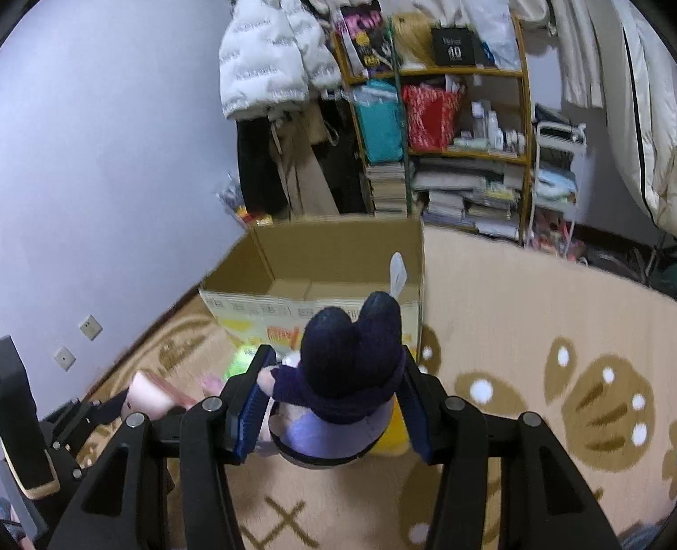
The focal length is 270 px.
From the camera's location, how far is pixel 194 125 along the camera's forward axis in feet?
3.216

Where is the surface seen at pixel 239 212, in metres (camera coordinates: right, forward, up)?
(-0.453, 1.169, 0.286)

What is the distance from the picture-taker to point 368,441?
0.281ft

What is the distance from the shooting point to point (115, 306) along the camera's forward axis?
87.6cm

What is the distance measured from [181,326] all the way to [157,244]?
0.783 m

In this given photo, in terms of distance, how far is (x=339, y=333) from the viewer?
7.8 centimetres

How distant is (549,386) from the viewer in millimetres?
219

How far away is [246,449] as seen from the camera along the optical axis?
63 millimetres

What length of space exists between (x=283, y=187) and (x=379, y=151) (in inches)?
17.31

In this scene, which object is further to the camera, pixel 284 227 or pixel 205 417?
pixel 284 227

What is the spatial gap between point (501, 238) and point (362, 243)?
923 millimetres

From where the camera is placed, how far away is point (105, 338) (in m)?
0.841

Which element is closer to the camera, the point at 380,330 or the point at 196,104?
the point at 380,330

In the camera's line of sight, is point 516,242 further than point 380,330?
Yes

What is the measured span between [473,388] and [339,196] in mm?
1094

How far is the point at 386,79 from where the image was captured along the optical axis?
815mm

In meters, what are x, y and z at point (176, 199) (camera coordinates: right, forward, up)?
(-0.716, 1.024, 0.339)

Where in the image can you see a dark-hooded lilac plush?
[343, 385]
